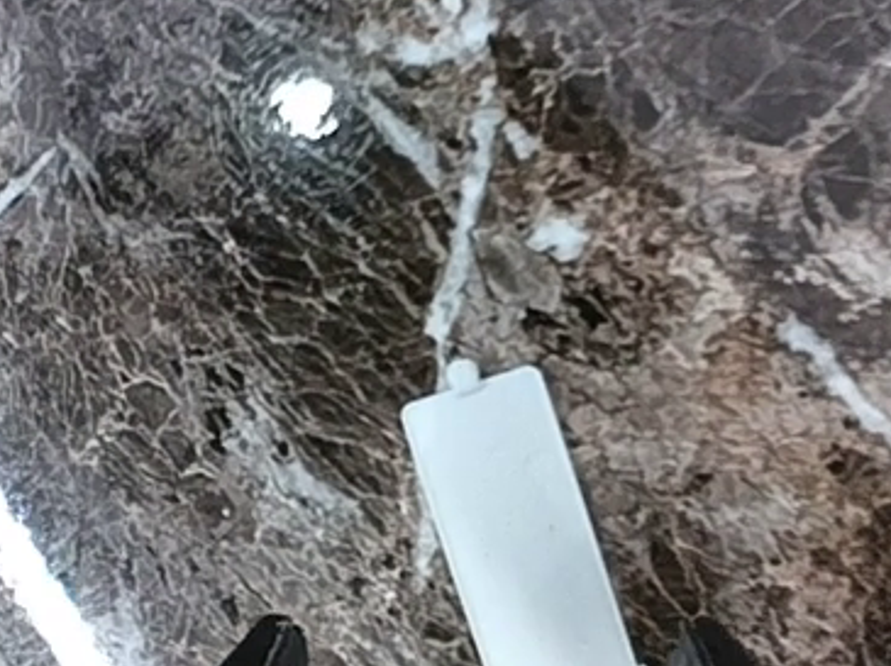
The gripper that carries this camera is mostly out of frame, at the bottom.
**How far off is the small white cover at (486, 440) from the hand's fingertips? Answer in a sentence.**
The straight-line distance between the gripper tips and the small white cover at (486, 440) is 43 millimeters.

